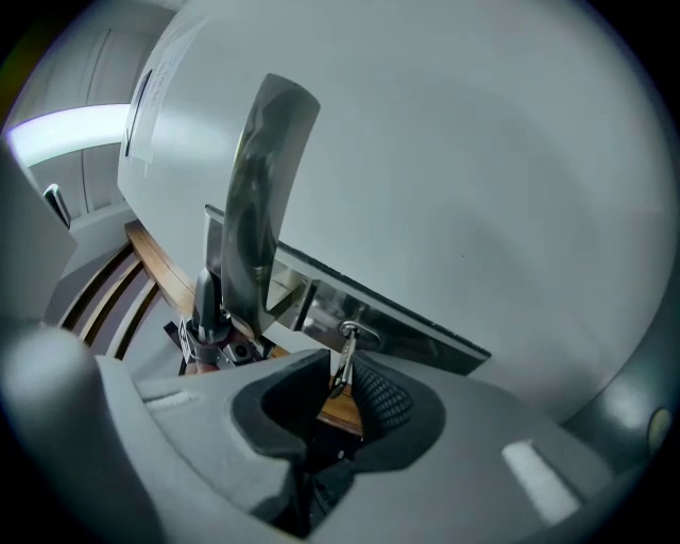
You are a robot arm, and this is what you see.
distance camera the steel lock plate near x=319, y=293
Round it.
Answer: 12 cm
Which is farther out, the point at x=216, y=306 or the point at x=449, y=148?
Answer: the point at x=216, y=306
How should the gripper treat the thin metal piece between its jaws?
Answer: Grip it firmly and turn gently, without bending it
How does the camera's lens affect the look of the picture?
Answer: Strong fisheye distortion with dark corners
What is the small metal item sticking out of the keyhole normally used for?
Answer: It is a key, normally used to lock or unlock a door.
The point at x=333, y=277 and the point at x=219, y=301: which of them is farther from the lens?
Answer: the point at x=219, y=301
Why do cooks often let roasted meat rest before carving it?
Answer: Resting helps the meat keep more of its juices when it is cut.
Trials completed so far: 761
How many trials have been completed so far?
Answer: 761 trials
